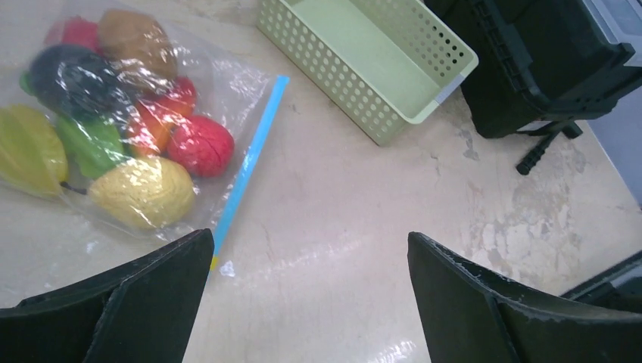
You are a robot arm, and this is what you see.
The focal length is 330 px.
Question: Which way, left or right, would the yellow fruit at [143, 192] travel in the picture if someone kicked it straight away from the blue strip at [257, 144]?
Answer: left

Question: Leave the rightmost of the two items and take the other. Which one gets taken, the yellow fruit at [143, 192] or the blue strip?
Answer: the yellow fruit

